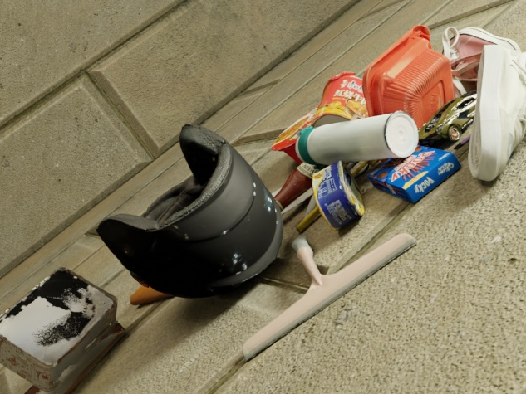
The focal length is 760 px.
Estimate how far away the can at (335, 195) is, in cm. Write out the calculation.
Edge pixels: (323, 168), (351, 222)
Physical size across the line of sight ~ 9.0 cm
Apparent size = sqrt((351 - 323)**2 + (222 - 168)**2) = 61 px
Depth = focal length * physical size / apparent size = 760 * 9.0 / 61 = 112.1 cm
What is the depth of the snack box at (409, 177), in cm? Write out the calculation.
Edge pixels: (385, 192), (455, 154)
Physical size across the line of sight ~ 11.2 cm
Apparent size = sqrt((455 - 385)**2 + (192 - 154)**2) = 80 px
Depth = focal length * physical size / apparent size = 760 * 11.2 / 80 = 106.4 cm
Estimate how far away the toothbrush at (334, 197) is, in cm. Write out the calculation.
Edge pixels: (337, 162), (337, 230)
Physical size across the line of sight ~ 10.8 cm
Apparent size = 230 - 162 = 68 px
Depth = focal length * physical size / apparent size = 760 * 10.8 / 68 = 120.7 cm
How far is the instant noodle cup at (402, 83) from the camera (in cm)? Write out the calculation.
Edge pixels: (370, 115), (442, 53)
Physical size across the line of sight ~ 14.9 cm
Apparent size = sqrt((442 - 370)**2 + (115 - 53)**2) = 95 px
Depth = focal length * physical size / apparent size = 760 * 14.9 / 95 = 119.2 cm
